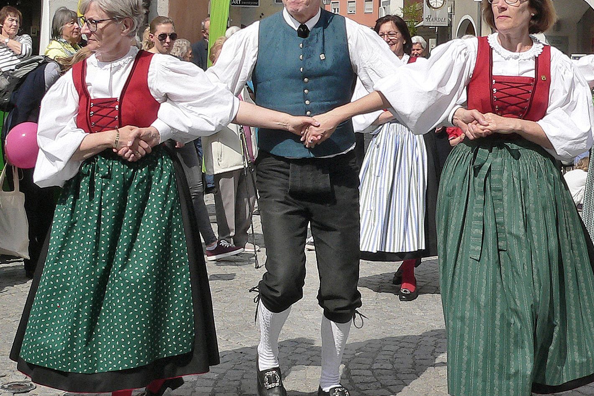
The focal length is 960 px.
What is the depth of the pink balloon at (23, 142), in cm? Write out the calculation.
Endpoints: (22, 122), (22, 169)
Real size: about 22.1 cm
Apparent size = 169 - 122 = 47 px
Depth = focal length * real size / apparent size = 960 * 22.1 / 47 = 451.4 cm
